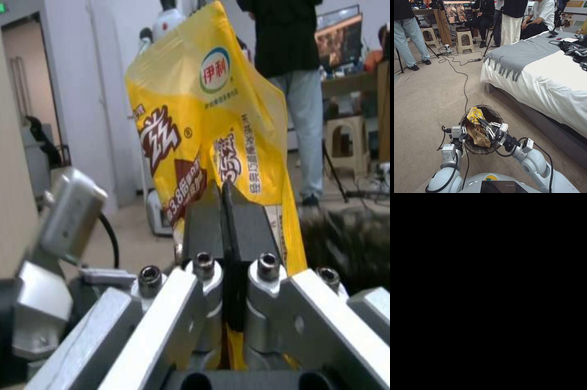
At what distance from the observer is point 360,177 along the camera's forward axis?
7.012 feet

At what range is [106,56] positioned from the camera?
246.8cm

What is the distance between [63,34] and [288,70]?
186.0cm

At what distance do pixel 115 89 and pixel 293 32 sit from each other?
1702mm

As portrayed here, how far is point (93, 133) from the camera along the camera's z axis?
93.24 inches

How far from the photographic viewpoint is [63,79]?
2.288 m

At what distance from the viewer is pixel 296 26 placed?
1.540 metres

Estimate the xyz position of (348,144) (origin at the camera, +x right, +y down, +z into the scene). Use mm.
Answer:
(1399, -347, 2381)

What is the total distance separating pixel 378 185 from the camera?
1.829 meters

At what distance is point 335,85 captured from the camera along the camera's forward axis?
2.441m

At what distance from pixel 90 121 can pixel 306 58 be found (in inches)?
69.97

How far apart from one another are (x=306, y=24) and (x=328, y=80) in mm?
1048

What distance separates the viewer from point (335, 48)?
2.457 metres

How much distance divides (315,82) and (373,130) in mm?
1377

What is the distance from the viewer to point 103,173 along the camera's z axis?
242.5 cm

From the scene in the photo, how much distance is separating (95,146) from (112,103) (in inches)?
14.91

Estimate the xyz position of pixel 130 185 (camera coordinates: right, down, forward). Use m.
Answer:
(-0.680, -0.077, 2.800)

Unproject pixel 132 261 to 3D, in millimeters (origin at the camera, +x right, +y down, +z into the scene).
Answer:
(-346, 275, 1484)
